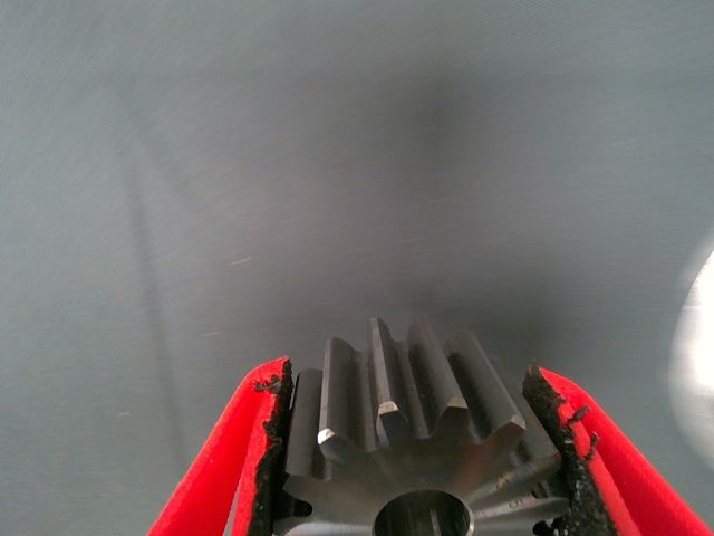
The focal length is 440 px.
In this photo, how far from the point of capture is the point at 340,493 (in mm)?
69

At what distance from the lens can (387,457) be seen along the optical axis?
2.65 inches

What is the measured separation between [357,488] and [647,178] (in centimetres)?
12.7

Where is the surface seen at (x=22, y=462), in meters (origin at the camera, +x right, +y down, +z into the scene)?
(-0.132, 0.073, 0.167)

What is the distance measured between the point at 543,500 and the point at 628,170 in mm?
106

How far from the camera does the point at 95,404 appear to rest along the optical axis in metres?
0.16

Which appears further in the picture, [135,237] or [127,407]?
[127,407]

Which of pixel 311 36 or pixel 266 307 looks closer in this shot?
pixel 311 36

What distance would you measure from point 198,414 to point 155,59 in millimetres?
118

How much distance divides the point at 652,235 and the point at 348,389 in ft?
0.39

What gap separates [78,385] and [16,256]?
50mm

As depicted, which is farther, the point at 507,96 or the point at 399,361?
the point at 507,96

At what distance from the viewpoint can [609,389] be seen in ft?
0.52

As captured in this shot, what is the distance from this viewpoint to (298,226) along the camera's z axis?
0.14 metres

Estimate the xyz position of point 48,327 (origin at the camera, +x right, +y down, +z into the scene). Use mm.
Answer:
(-108, 18, 148)

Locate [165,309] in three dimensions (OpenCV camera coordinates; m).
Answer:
(-0.067, 0.012, 0.146)

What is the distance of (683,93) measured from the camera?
0.13 m

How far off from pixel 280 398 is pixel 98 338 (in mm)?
103

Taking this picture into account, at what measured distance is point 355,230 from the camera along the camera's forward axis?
0.14 metres

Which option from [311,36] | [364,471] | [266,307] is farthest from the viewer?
[266,307]

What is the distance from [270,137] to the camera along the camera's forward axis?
130mm

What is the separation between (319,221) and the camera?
13.8 cm

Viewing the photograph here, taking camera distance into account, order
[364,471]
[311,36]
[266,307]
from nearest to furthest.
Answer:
1. [364,471]
2. [311,36]
3. [266,307]
